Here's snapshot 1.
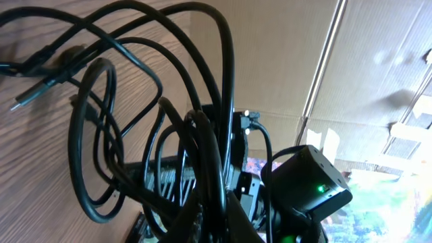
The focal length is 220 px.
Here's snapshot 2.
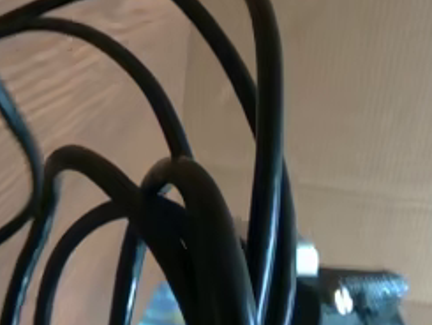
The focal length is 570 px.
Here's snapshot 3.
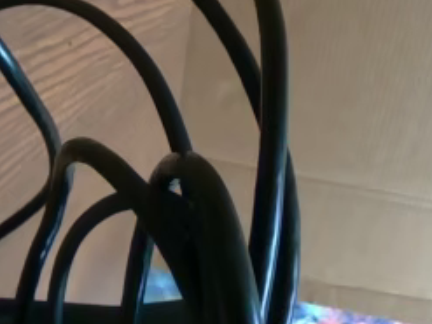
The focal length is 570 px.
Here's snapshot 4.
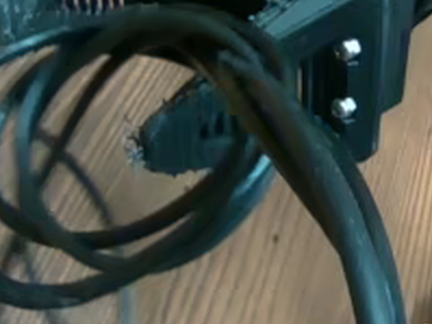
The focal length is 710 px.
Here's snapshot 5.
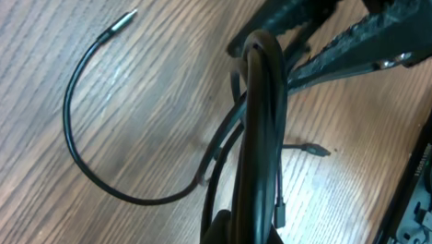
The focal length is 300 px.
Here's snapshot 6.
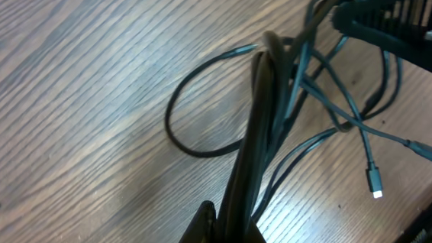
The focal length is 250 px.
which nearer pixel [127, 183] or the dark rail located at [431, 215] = pixel [127, 183]
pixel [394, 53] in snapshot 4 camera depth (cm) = 21.3
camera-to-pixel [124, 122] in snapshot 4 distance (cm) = 48.8
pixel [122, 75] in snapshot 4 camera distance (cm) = 50.1
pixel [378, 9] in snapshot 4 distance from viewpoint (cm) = 20.0
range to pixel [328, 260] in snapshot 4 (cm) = 51.8
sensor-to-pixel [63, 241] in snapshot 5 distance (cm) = 26.4
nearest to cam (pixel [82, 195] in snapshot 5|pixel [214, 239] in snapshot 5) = pixel [214, 239] in snapshot 5
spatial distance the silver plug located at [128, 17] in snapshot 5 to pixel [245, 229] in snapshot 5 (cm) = 25.4
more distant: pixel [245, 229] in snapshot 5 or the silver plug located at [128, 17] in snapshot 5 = silver plug located at [128, 17] in snapshot 5
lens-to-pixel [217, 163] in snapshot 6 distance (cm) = 28.2
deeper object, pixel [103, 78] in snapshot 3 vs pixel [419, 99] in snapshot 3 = pixel [419, 99] in snapshot 3
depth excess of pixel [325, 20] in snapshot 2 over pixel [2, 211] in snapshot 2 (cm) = 33.1
